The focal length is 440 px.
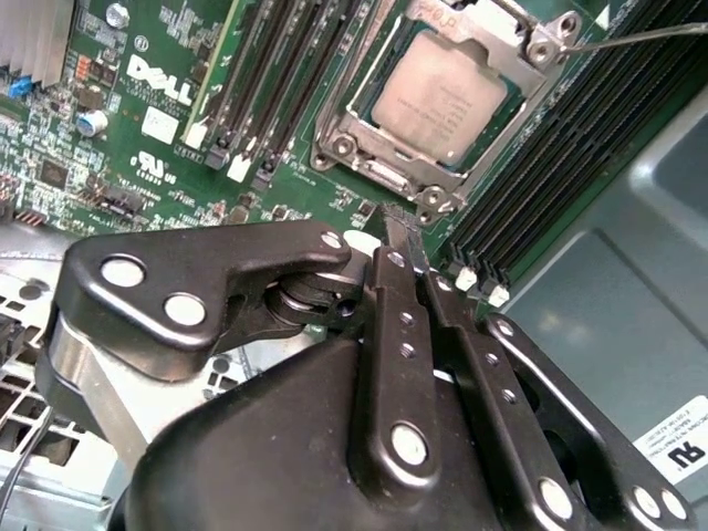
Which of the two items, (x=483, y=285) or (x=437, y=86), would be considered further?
(x=483, y=285)

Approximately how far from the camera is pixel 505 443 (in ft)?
0.240

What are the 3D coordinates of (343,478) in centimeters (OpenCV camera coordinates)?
(-0.1, 3.0, 6.1)

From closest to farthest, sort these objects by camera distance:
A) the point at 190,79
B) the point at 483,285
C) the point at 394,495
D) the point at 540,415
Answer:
the point at 394,495 → the point at 540,415 → the point at 190,79 → the point at 483,285

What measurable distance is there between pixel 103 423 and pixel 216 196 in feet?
0.483

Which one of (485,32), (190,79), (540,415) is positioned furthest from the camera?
(190,79)

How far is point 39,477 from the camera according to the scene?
18.9cm

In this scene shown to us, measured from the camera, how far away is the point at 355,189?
202 mm

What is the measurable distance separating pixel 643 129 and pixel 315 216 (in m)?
0.148

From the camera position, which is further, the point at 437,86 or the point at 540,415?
the point at 437,86

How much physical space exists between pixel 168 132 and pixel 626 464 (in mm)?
194

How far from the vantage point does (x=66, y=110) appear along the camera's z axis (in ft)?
0.596

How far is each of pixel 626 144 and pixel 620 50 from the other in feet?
0.132

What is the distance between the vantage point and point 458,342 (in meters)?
0.099

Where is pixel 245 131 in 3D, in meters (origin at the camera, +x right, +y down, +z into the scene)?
(-0.045, -0.055, 0.182)

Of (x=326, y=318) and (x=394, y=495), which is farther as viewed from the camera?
(x=326, y=318)

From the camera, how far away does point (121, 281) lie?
6.9cm

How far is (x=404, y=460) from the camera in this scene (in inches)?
2.38

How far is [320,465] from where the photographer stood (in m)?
0.061

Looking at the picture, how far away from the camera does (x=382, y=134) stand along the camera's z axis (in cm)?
18.0

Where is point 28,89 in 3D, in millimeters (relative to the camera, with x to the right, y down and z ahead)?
(-129, -69, 172)

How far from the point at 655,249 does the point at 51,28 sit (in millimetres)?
241

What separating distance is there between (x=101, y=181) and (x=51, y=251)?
6.9cm
